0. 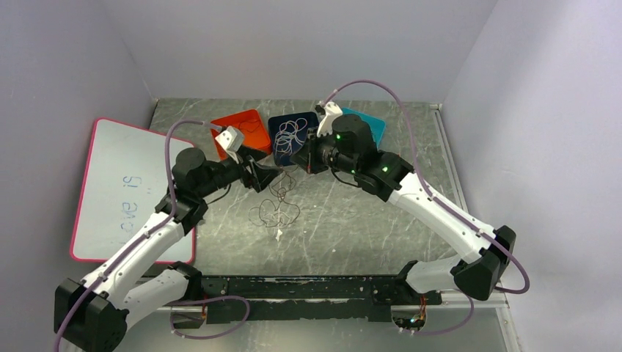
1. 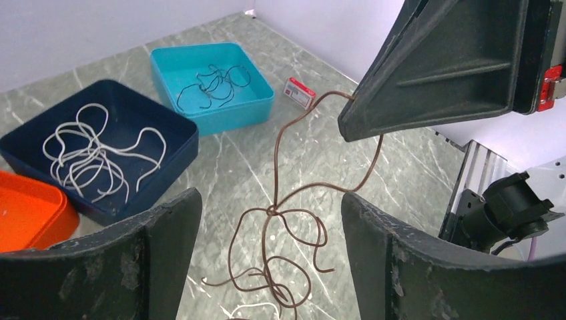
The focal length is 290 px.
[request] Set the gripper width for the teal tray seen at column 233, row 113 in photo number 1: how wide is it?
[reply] About 19.5 centimetres across.
